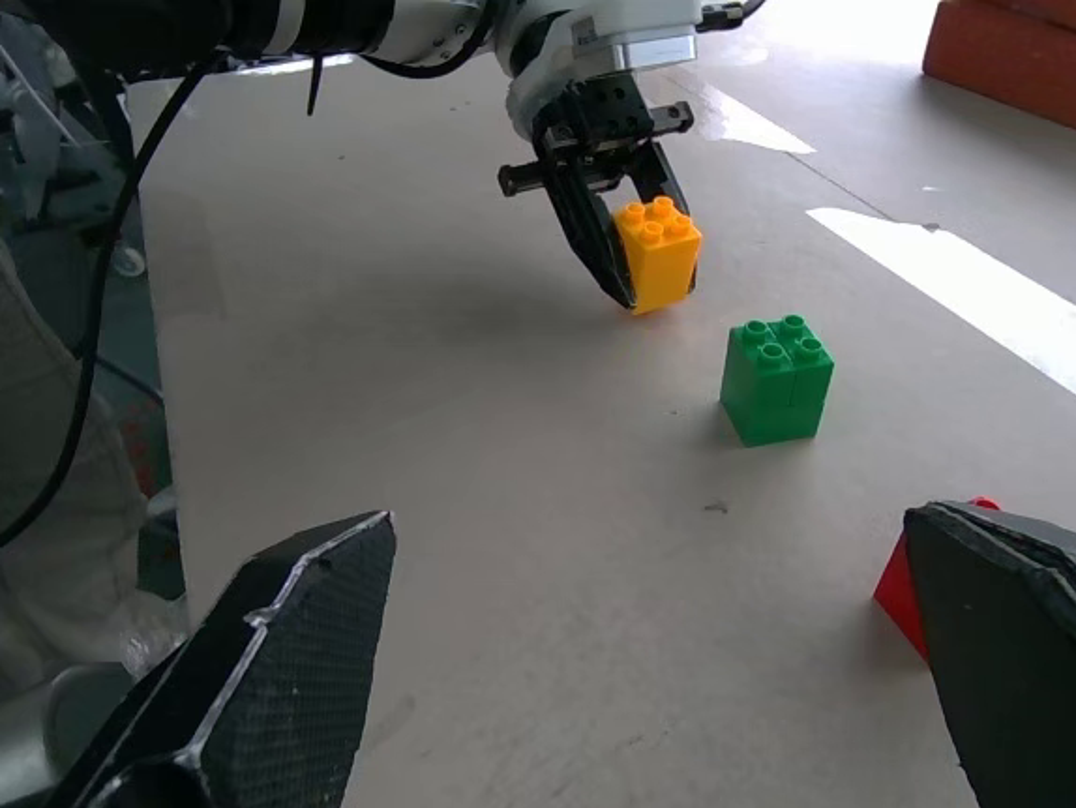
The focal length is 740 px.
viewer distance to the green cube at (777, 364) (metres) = 0.273
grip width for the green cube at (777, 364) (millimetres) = 44
